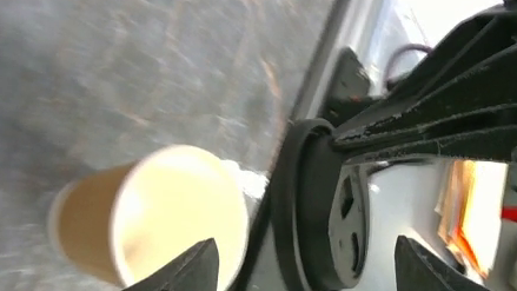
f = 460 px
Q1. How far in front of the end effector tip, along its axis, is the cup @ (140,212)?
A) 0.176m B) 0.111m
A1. B

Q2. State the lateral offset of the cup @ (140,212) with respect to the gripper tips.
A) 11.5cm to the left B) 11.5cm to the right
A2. A

